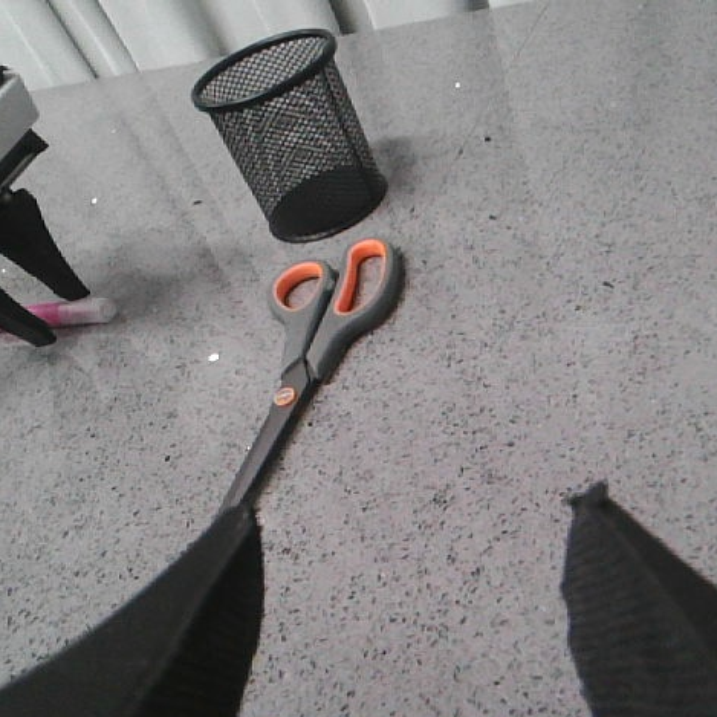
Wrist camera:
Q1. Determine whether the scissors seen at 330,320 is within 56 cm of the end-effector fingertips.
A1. Yes

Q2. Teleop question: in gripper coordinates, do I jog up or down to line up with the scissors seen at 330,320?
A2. Down

